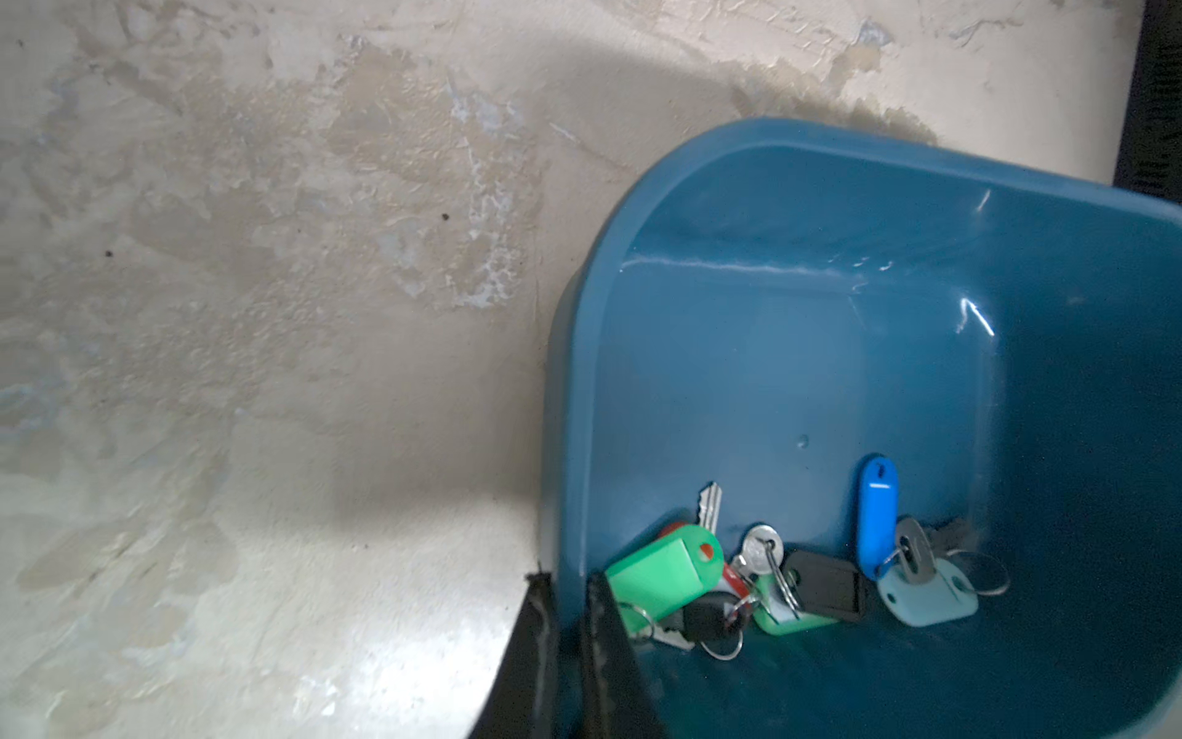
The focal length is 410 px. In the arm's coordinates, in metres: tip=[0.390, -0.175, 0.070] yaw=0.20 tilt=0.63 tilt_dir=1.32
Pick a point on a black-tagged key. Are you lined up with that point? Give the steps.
Black-tagged key: pixel (831, 583)
Where the gripper would land if lowered vertically: (528, 527)
Error right in the picture ~ 0.124 m
Error up in the picture ~ -0.029 m
Picture right, in the arm's axes = (cos(yaw), sin(yaw)) = (cos(0.20), sin(0.20)) = (0.980, 0.199)
Picture up, in the arm's axes = (-sin(yaw), cos(yaw)) = (-0.199, 0.980)
Move = error right * picture right + error up * picture up = 0.124 * (0.980, 0.199) + (-0.029) * (-0.199, 0.980) = (0.127, -0.004) m
New position = tip + move = (0.390, -0.175) + (0.127, -0.004) = (0.517, -0.179) m
Length of the move = sqrt(0.127**2 + (-0.004)**2) = 0.127 m
Lined up (within 0.02 m)? 0.127 >= 0.02, so no
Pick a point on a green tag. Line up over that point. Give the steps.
Green tag: pixel (659, 578)
Where the gripper would land if lowered vertically: (528, 527)
Error right in the picture ~ 0.045 m
Error up in the picture ~ -0.018 m
Picture right, in the arm's axes = (cos(yaw), sin(yaw)) = (cos(0.20), sin(0.20)) = (0.980, 0.199)
Picture up, in the arm's axes = (-sin(yaw), cos(yaw)) = (-0.199, 0.980)
Move = error right * picture right + error up * picture up = 0.045 * (0.980, 0.199) + (-0.018) * (-0.199, 0.980) = (0.048, -0.009) m
New position = tip + move = (0.390, -0.175) + (0.048, -0.009) = (0.438, -0.184) m
Length of the move = sqrt(0.048**2 + (-0.009)**2) = 0.049 m
Already lined up (within 0.02 m)? 0.049 >= 0.02, so no
